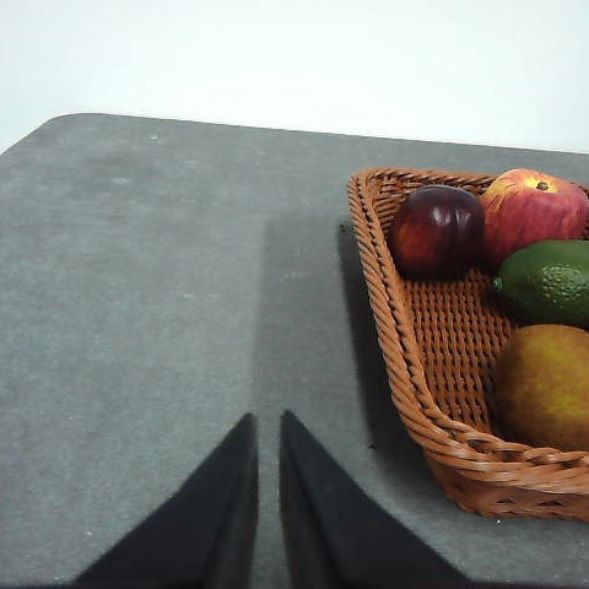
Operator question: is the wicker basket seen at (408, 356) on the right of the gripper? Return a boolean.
true
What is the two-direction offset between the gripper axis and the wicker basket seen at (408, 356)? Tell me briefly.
Shift 5.9 cm right and 3.9 cm down.
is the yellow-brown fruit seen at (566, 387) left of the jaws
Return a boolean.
false
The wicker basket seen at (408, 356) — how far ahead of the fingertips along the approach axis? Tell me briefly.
11.3 cm in the pointing direction.
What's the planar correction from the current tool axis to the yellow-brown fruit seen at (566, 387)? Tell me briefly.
Move the gripper 13.0 cm right and 5.4 cm down.
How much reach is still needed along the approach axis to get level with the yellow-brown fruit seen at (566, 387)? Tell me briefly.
I'd say 11.3 cm.
